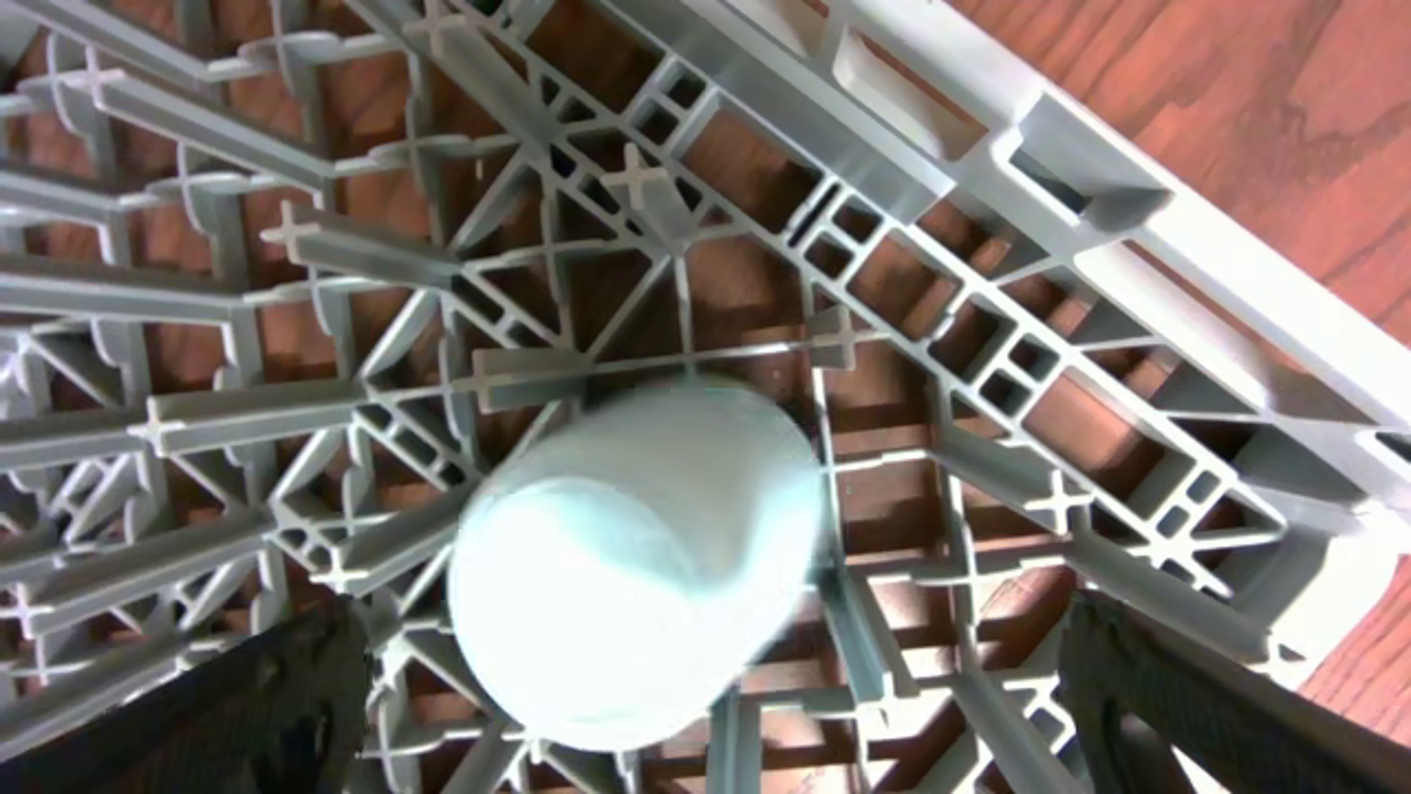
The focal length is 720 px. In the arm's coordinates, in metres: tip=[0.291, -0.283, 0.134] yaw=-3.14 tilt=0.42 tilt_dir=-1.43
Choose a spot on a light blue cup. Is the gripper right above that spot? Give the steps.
Light blue cup: at (640, 561)
Spot straight below the gripper: (708, 596)
Offset right in the picture ≈ -0.012 m
Offset up in the picture ≈ 0.006 m
Picture right, in the arm's axes = (cos(yaw), sin(yaw)) = (cos(-3.14), sin(-3.14)) = (-1.000, -0.002)
Picture up, in the arm's axes = (-sin(yaw), cos(yaw)) = (0.002, -1.000)
Move = offset right × picture right + offset up × picture up = -0.012 × (-1.000, -0.002) + 0.006 × (0.002, -1.000) = (0.012, -0.006) m
New position = tip + move = (0.291, -0.283) + (0.012, -0.006) = (0.303, -0.289) m
Distance to move = √(0.012² + (-0.006)²) = 0.013 m
Lined up (within 0.02 m)? 0.013 < 0.02, so yes
